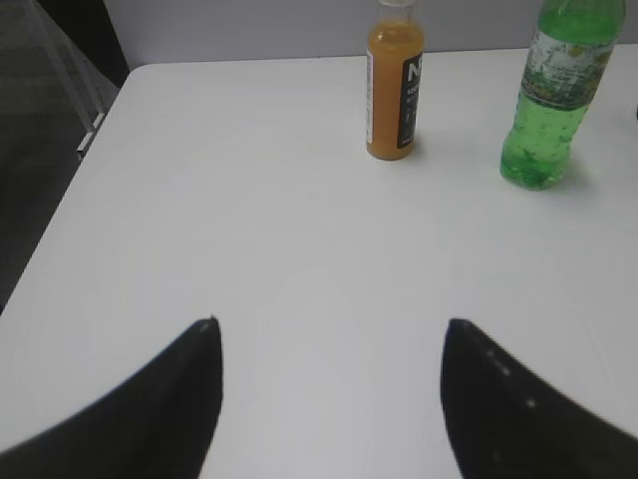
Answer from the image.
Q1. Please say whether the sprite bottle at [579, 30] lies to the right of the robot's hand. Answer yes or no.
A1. Yes

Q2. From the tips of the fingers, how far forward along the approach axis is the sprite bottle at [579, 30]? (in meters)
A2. 0.269

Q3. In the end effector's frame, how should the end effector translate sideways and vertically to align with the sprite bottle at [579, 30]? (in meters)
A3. right 0.175; up 0.080

